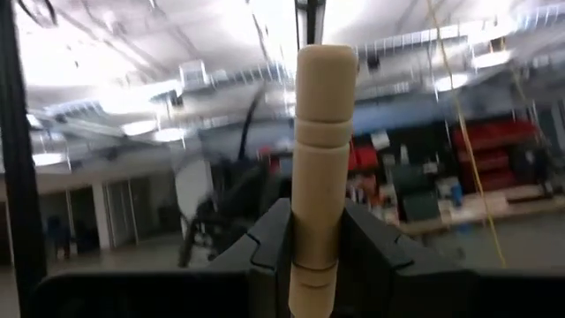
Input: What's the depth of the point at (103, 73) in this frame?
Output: About 12.1 ft
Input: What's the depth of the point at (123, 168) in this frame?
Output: About 16.5 ft
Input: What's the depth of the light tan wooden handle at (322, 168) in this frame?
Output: About 0.3 ft
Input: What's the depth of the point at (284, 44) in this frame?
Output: About 11.7 ft
